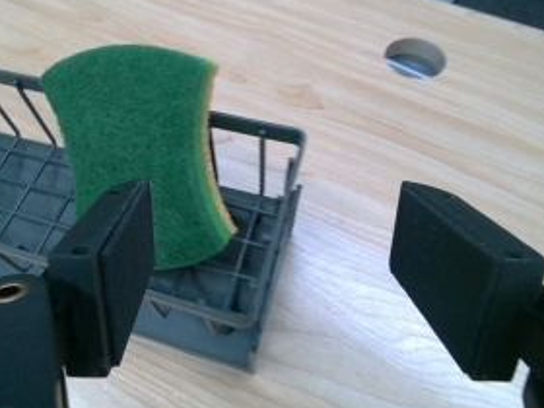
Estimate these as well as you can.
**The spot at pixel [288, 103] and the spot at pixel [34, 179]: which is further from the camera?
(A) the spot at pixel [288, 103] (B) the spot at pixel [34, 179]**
(A)

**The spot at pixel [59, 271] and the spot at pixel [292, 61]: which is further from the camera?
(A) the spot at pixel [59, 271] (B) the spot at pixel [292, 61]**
(B)

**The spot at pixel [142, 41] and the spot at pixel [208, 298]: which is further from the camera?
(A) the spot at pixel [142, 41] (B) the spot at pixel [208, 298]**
(A)

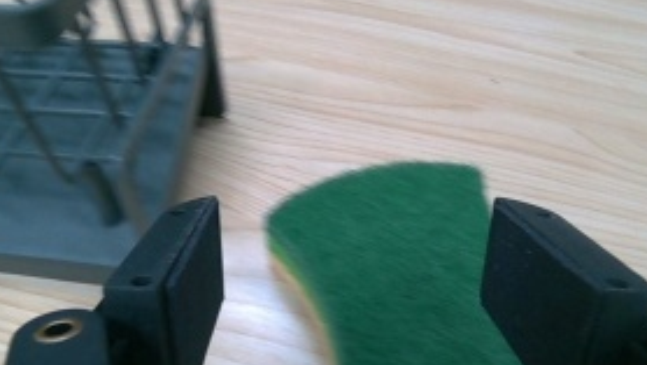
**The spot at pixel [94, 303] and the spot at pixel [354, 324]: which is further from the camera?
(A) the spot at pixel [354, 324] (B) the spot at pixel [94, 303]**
(B)

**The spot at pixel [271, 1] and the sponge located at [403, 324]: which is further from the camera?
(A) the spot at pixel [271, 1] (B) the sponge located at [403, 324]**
(A)

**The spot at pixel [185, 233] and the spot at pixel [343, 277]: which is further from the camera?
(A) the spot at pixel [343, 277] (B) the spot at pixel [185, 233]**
(A)

